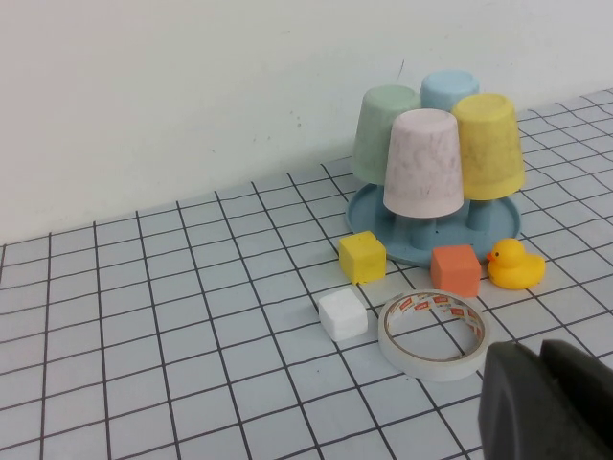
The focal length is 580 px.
If only the left half of the picture were blacked out, would the tape roll be mostly blacked out too?
A) no
B) yes
=> A
For a close-range photo scan at the same distance, which of the white cube at [343, 318] or the tape roll would take more shots to cover completely?
A) the tape roll
B) the white cube
=> A
Which side of the frame, left or right, would you cut away to lose the white cube at [343, 318] while keeping the tape roll?
A) left
B) right
=> A
Suppose the wrist-camera picture is spun 180 degrees. Of the tape roll or the yellow cube at [362, 251], which ends up closer to the image's bottom?
A) the yellow cube
B) the tape roll
=> A
If a lid made to fit the tape roll were put over the white cube at [343, 318], would it be too small?
A) yes
B) no
=> B
If paint floods the photo upward from the bottom, does the yellow cube at [362, 251] stay clear of it longer than the tape roll?
A) yes
B) no
=> A
